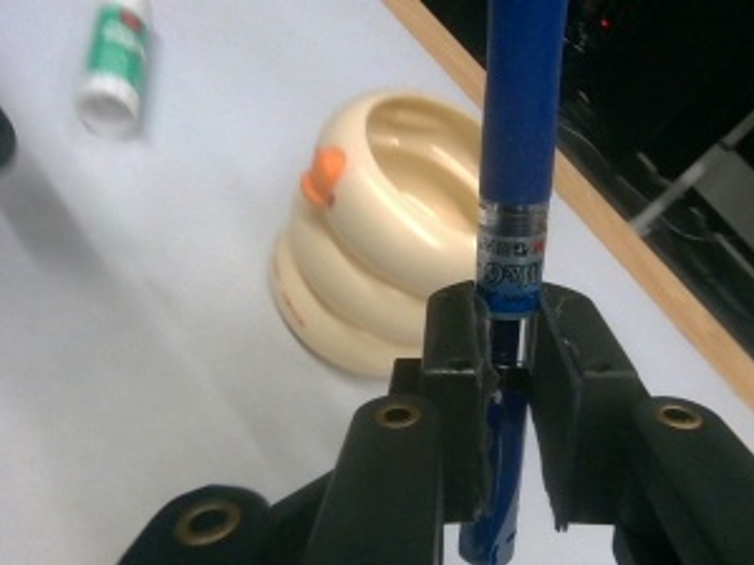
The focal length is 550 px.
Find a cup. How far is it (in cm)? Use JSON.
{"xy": [389, 240], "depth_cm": 19.1}
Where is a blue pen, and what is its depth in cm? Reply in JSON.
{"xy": [518, 152], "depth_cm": 7.5}
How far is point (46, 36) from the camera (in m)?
0.283
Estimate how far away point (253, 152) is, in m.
0.308
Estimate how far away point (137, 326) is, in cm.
22.2
